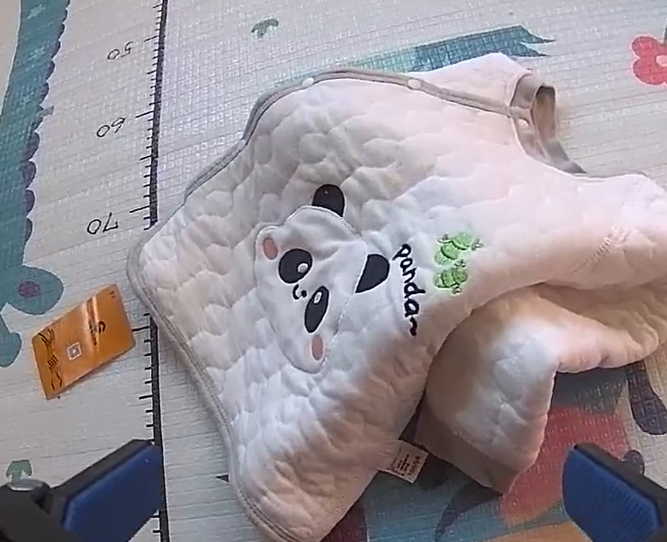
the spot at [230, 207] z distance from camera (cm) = 42
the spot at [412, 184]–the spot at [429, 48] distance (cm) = 19
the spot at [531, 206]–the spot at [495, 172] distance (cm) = 3
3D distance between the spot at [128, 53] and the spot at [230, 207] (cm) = 27
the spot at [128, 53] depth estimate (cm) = 58
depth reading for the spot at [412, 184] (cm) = 34
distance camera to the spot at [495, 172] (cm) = 34
